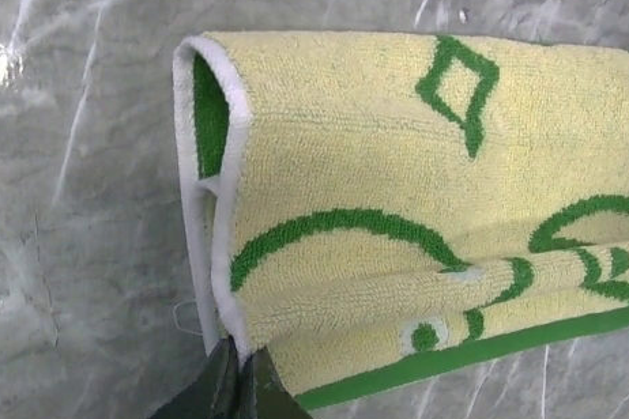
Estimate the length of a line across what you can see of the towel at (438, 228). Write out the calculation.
Physical size ≈ 13.2 cm
Edge pixels: (438, 36), (438, 372)
Apparent size = 372 − 36 = 336 px
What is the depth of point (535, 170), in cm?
20.4
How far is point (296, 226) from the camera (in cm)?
17.0
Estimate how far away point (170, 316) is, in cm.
18.4
